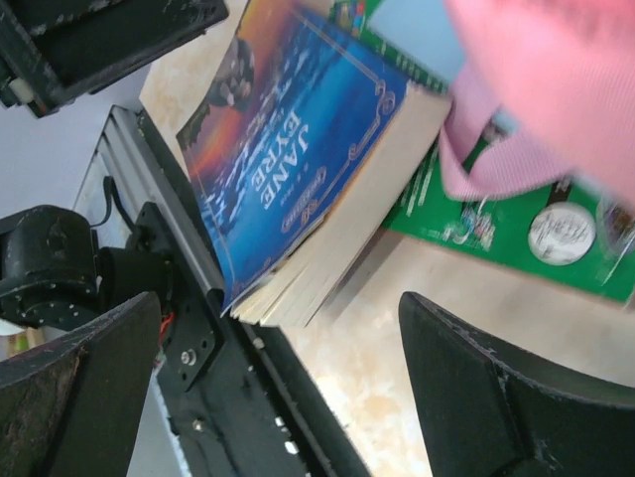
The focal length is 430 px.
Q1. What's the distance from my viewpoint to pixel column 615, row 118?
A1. It's about 3.9 inches away.

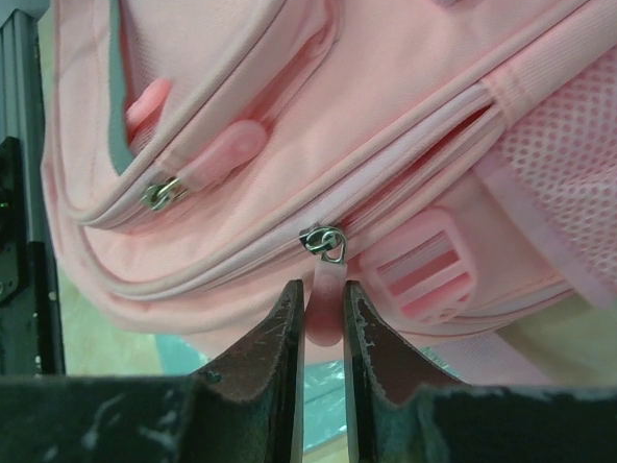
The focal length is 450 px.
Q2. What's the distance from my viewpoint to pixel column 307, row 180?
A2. It's about 5.2 inches away.

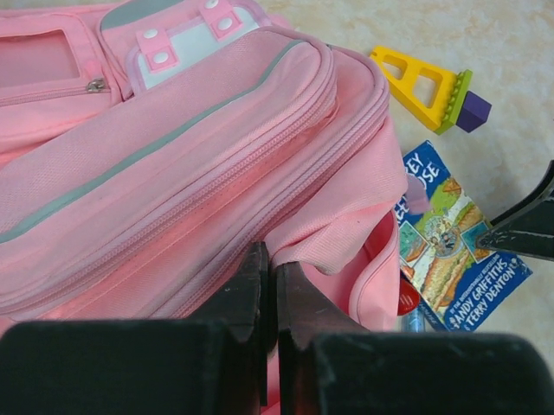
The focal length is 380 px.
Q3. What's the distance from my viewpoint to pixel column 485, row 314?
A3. It's about 16.2 inches away.

